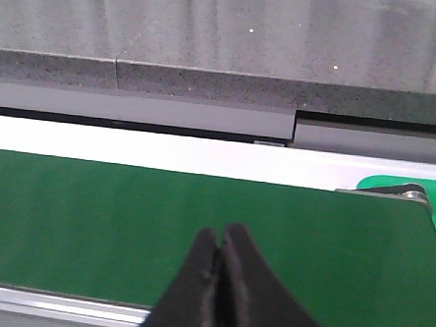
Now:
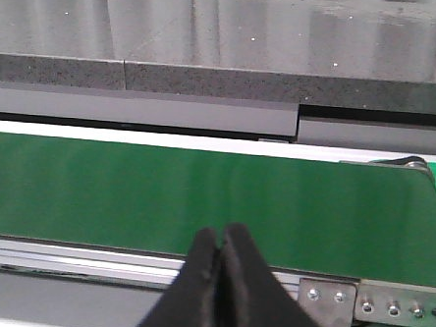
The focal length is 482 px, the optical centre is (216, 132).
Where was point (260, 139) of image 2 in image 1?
[256, 142]
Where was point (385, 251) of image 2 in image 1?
[379, 308]
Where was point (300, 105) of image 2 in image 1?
[298, 111]
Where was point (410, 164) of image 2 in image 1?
[409, 194]
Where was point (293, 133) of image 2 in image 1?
[289, 136]
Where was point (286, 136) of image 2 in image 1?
[282, 139]
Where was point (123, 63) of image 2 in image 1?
[115, 62]
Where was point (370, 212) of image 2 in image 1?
[365, 256]
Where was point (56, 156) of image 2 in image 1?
[44, 179]
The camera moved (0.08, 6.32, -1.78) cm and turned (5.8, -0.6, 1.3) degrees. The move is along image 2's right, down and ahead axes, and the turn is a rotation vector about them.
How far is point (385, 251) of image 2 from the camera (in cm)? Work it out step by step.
Same point in image 1: (379, 308)
Lens distortion: small
Corrected for the turn = (379, 308) rotated by (-5.8, 0.6, -1.3) degrees = (397, 362)
Parallax in y = 362 - 251 = 111 px
Pixels from centre = 362 - 132 = 230 px
Depth = (focal length * move down - pixels from centre * move ahead) / parallax = (482 * 6.32 - 230 * (-1.78)) / 111 = (3046.24 - (-409.4)) / 111 = 3455.64 / 111 = 31.1 cm
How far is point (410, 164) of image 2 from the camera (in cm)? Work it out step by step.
Same point in image 1: (409, 194)
Lens distortion: small
Corrected for the turn = (409, 194) rotated by (-5.8, 0.6, -1.3) degrees = (420, 240)
Parallax in y = 240 - 164 = 76 px
Pixels from centre = 240 - 132 = 108 px
Depth = (focal length * move down - pixels from centre * move ahead) / parallax = (482 * 6.32 - 108 * (-1.78)) / 76 = (3046.24 - (-192.24)) / 76 = 3238.48 / 76 = 42.6 cm
